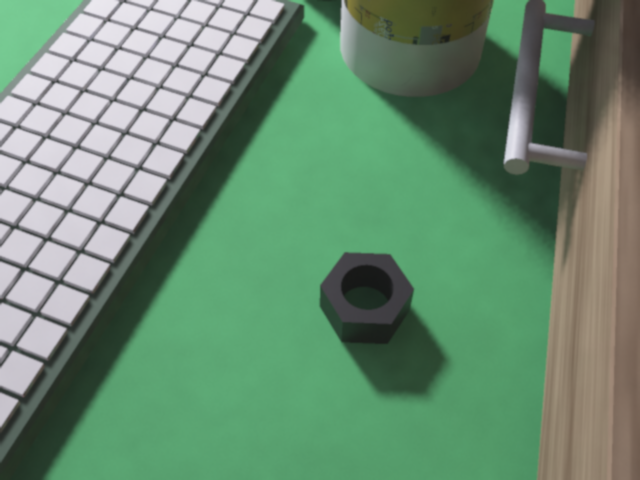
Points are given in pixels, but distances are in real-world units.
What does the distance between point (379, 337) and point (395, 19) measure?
175 millimetres

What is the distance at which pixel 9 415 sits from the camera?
0.342 metres

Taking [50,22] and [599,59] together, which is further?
[50,22]

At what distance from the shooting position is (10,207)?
0.405 m

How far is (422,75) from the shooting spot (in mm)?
462

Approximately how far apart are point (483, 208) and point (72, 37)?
0.859 ft

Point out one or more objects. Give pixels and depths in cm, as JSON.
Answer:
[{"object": "nut", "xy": [373, 277], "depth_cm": 39.1}]

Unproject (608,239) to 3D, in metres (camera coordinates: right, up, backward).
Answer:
(0.104, 0.000, -0.287)

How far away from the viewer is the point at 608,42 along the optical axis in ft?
1.188

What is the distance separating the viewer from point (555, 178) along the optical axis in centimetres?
44.1

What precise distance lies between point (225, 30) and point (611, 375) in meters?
0.325

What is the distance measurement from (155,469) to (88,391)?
50 mm

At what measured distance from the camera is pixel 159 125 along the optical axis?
1.436ft

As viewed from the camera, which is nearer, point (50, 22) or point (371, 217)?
point (371, 217)

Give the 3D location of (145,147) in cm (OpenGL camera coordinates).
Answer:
(-9.3, 5.0, -42.8)

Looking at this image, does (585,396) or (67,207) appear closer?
(585,396)

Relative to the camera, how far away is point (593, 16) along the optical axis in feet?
1.373

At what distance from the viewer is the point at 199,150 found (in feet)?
1.416
